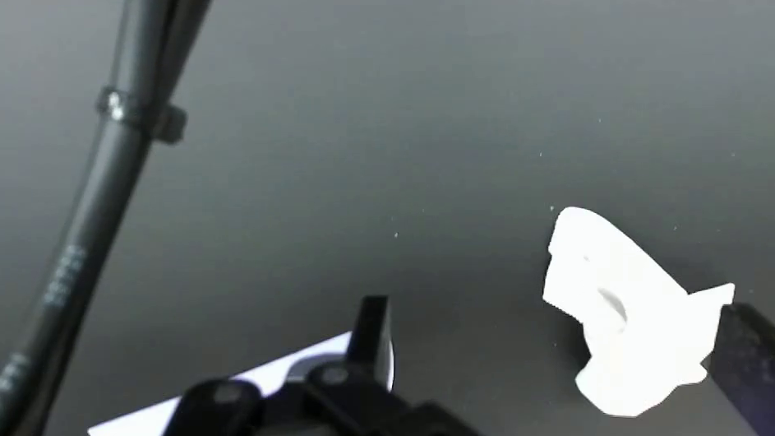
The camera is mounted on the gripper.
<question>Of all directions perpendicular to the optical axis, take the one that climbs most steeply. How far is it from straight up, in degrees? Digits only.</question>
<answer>77</answer>
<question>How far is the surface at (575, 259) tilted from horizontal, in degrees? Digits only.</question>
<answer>22</answer>
